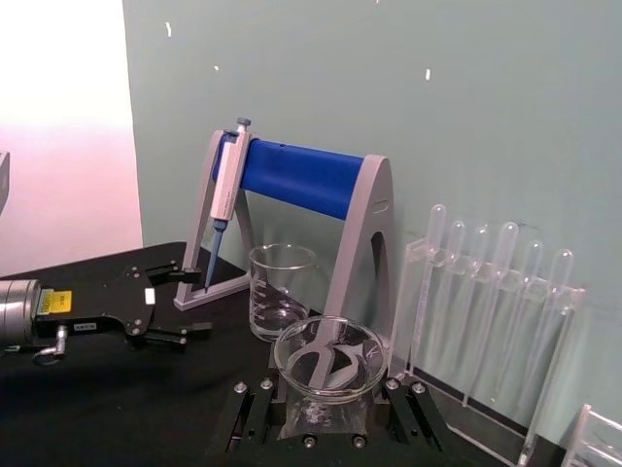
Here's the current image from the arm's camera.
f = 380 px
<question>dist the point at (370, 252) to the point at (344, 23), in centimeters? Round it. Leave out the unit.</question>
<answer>29</answer>
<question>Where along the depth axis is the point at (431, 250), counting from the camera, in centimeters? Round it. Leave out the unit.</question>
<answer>39</answer>
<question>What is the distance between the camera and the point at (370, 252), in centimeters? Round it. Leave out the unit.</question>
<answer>51</answer>
